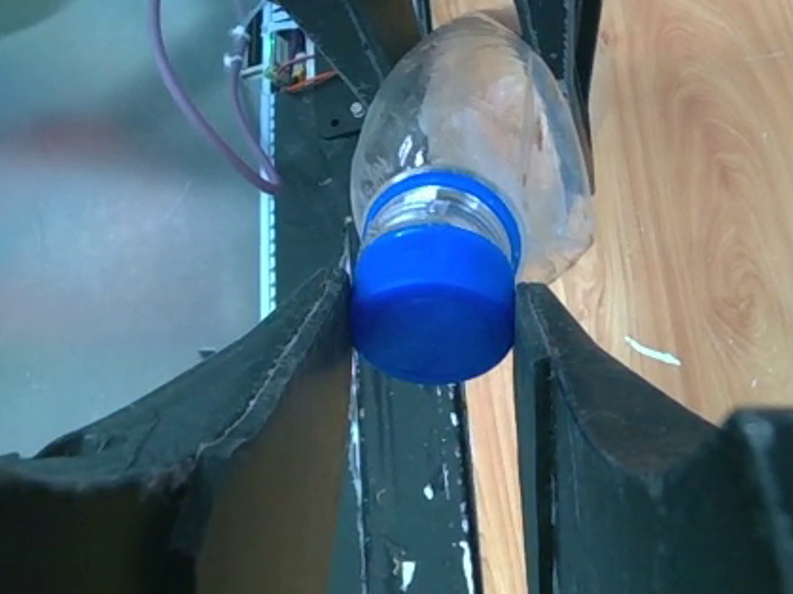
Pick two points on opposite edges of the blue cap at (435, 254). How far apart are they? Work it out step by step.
True span: about 3.9 cm
Edges: (430, 383), (439, 173)
Span in pixels = sqrt((439 - 430)^2 + (383 - 173)^2) = 210 px
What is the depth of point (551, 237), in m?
0.20
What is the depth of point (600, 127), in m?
0.52
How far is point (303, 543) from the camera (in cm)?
10.6
